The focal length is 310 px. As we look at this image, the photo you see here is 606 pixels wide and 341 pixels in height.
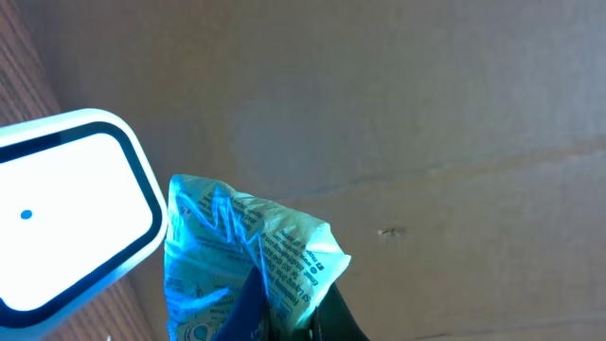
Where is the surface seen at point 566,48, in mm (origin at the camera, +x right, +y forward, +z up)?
(171, 196, 77)

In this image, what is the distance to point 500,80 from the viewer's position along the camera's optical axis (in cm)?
20.5

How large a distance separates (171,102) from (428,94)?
0.634 feet

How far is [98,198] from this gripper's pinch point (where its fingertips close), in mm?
117

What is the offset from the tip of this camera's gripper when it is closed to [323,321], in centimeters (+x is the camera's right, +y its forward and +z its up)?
(0.5, -3.5, 0.5)

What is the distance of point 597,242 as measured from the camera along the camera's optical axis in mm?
219

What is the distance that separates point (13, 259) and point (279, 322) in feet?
0.413

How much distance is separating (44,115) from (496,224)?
1.106ft

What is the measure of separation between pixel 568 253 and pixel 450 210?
9.0cm

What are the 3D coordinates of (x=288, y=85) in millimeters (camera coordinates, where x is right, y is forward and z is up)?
(-9, 226, 61)

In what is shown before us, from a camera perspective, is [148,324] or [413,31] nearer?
[413,31]

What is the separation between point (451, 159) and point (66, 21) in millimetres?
315

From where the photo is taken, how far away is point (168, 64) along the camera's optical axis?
0.236 meters

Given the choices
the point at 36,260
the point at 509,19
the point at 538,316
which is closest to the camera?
the point at 36,260

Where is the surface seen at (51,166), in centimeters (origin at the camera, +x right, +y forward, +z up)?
(-11.1, 13.6, 0.1)

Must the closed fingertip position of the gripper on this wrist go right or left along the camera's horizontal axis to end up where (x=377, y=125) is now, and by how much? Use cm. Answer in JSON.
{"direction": "right", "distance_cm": 5.6}

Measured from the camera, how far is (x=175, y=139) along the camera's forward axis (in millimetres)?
248

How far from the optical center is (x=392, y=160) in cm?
22.7

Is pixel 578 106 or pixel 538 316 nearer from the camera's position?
pixel 578 106

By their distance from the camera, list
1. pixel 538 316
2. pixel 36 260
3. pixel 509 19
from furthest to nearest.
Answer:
pixel 538 316 > pixel 509 19 > pixel 36 260

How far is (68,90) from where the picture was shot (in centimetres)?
23.9

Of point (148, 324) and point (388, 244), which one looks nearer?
point (388, 244)

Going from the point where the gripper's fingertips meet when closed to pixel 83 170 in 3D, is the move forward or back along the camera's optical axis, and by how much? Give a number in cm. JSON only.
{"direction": "forward", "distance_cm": 5.2}

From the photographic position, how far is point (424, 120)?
218 mm

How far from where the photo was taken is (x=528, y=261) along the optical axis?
22.9cm

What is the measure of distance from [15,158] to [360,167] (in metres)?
0.194

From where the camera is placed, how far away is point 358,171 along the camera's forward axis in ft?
0.763
